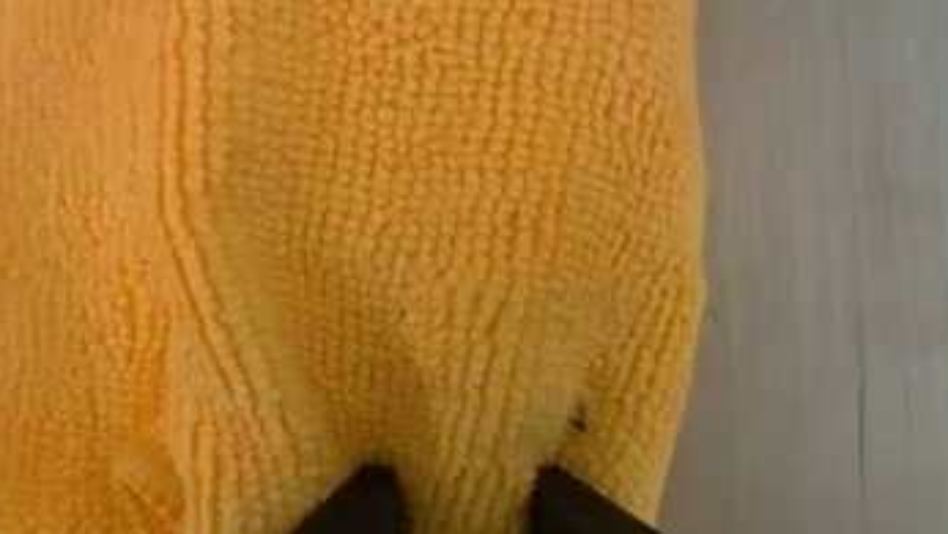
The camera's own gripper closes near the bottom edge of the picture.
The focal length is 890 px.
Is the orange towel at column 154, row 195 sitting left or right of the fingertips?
left
